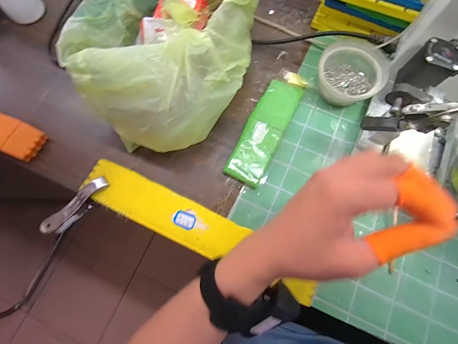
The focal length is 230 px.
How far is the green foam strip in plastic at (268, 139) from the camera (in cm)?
36.2
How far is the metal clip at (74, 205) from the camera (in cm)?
34.1
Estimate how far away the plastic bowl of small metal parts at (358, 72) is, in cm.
37.2
